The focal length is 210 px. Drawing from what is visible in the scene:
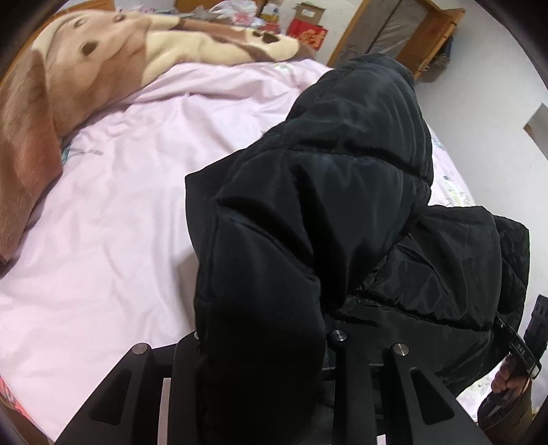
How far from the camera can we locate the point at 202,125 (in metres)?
0.32

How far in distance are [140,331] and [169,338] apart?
0.03 metres

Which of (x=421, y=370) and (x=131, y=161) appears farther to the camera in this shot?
(x=131, y=161)

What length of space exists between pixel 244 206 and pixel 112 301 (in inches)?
8.32

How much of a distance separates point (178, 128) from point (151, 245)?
21.3cm

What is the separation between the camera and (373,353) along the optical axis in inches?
2.42

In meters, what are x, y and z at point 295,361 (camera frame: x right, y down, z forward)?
(0.008, 0.038, 0.057)

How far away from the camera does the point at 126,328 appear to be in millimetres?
169

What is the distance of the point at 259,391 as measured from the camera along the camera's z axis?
51 mm

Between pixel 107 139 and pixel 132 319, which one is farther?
pixel 107 139

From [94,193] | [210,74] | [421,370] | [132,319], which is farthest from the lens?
[210,74]

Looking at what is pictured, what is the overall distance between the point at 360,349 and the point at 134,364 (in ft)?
0.25

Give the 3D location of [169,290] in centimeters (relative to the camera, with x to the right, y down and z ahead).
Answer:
(-10.8, 5.6, 20.3)

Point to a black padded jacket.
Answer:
(325, 191)

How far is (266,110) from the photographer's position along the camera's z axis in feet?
1.27

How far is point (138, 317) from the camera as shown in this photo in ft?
0.59

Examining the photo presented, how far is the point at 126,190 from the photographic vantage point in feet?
0.77

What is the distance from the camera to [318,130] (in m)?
0.08

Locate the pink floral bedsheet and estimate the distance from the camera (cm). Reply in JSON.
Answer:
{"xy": [120, 205], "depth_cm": 22.4}
